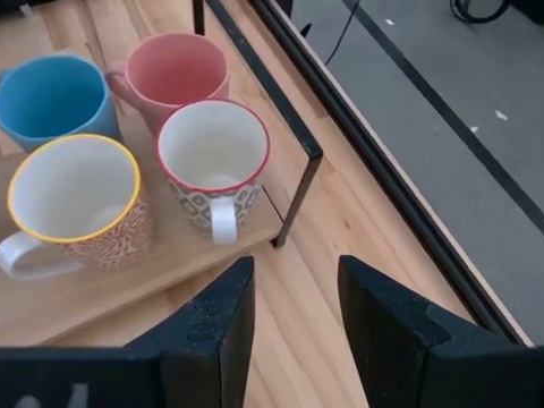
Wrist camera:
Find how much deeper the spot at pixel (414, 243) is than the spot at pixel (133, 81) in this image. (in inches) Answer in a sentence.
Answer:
The extra depth of the spot at pixel (414, 243) over the spot at pixel (133, 81) is 4.1 inches.
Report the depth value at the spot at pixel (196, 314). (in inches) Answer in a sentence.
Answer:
The distance between the camera and the spot at pixel (196, 314) comes out to 2.7 inches.
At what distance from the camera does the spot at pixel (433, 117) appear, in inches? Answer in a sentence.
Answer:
The spot at pixel (433, 117) appears at a camera distance of 66.1 inches.
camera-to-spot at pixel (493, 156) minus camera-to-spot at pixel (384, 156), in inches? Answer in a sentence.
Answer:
From the camera, the spot at pixel (493, 156) is more distant than the spot at pixel (384, 156) by 45.3 inches.
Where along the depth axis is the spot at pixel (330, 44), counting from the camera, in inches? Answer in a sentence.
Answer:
From the viewpoint of this photo, the spot at pixel (330, 44) is 72.5 inches away.
